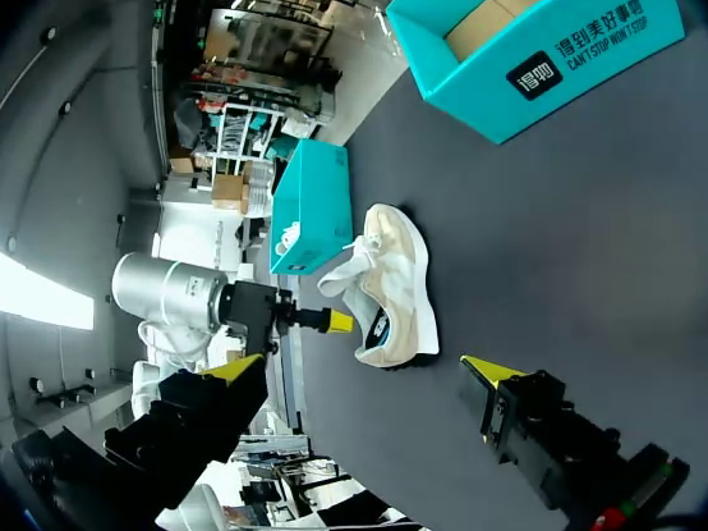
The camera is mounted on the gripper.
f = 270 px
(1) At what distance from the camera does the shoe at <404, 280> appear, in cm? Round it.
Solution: The camera is 40cm from the shoe at <404, 280>.
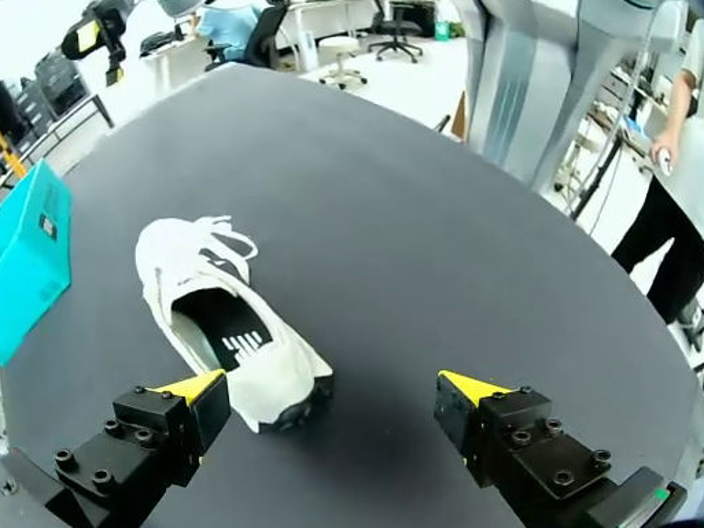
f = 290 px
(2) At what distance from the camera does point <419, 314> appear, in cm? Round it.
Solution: The camera is 28cm from point <419, 314>.
